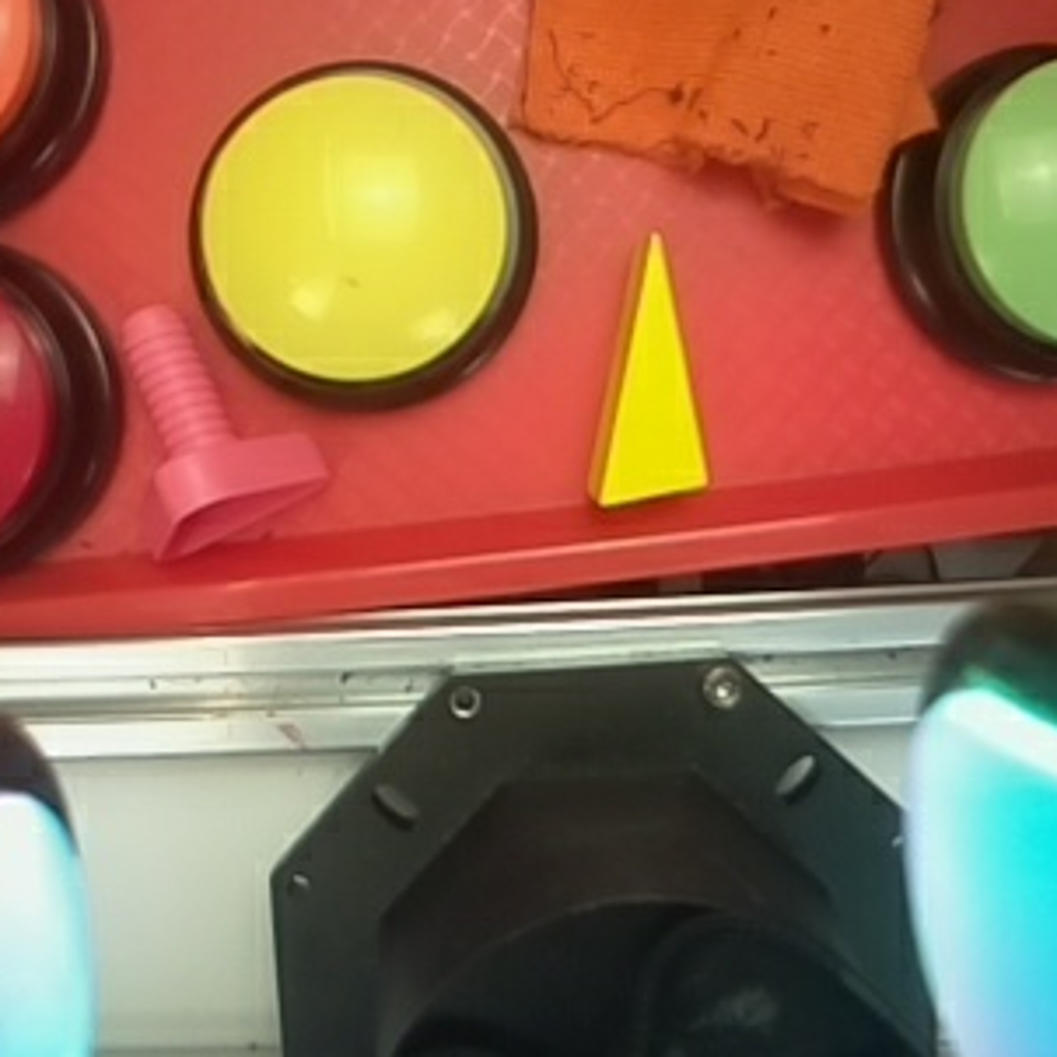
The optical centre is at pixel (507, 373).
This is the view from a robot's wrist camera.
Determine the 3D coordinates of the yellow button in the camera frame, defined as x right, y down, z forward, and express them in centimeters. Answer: [-3.3, -3.2, 26.6]
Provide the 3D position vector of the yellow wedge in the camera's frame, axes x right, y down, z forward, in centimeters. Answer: [3.4, 0.6, 27.7]
